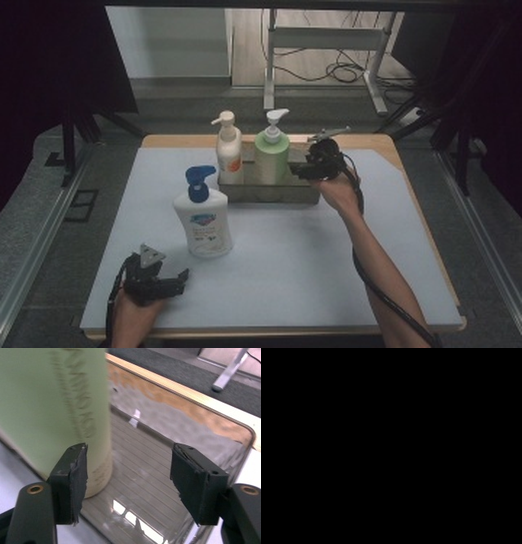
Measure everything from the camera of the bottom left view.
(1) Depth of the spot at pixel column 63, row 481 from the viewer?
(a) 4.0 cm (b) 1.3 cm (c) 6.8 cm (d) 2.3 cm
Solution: c
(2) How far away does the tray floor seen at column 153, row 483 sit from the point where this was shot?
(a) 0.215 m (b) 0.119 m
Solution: a
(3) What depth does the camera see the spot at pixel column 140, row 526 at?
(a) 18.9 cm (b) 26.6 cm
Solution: a
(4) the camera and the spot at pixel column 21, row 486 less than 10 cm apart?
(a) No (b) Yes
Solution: a
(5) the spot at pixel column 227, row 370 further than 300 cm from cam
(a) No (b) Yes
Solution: a
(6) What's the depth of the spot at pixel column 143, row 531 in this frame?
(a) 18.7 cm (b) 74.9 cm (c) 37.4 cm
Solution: a
